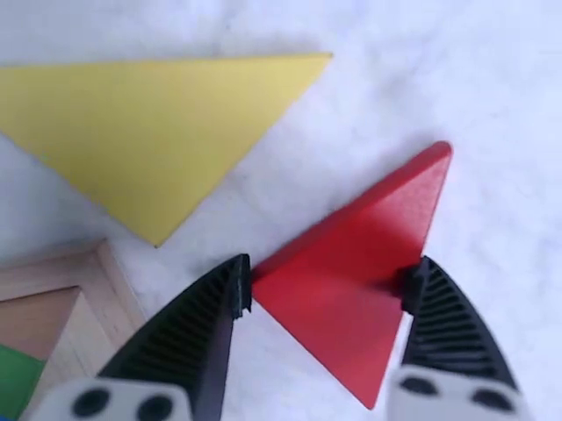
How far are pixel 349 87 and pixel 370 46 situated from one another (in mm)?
10

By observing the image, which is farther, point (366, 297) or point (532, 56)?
point (366, 297)

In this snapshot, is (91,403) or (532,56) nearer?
(91,403)

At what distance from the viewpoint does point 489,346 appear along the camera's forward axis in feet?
0.286

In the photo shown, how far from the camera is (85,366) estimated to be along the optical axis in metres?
0.135

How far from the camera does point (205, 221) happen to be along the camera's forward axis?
0.118 meters

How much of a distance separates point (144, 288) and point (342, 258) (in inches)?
2.58

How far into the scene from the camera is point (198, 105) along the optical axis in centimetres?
10.0

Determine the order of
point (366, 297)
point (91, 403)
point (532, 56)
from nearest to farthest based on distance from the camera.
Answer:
1. point (91, 403)
2. point (532, 56)
3. point (366, 297)

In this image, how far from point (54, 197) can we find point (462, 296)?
0.117 meters

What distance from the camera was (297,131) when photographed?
0.345ft

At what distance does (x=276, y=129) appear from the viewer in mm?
105

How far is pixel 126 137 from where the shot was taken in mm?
103

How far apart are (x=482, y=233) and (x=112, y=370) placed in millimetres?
102

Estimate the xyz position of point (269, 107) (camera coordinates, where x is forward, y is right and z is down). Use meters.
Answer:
(0.100, -0.005, -0.026)

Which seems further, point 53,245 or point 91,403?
point 53,245

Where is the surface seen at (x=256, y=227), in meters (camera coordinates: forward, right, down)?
(0.118, -0.010, 0.005)

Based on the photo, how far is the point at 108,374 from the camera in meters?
0.080

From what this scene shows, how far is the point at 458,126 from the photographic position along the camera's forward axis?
0.103 m

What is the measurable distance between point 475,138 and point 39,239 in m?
0.130

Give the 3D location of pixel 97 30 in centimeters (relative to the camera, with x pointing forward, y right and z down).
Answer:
(9.6, -4.6, -4.4)

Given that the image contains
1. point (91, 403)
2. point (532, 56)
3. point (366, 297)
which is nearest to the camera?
point (91, 403)

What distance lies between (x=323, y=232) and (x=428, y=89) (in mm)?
46
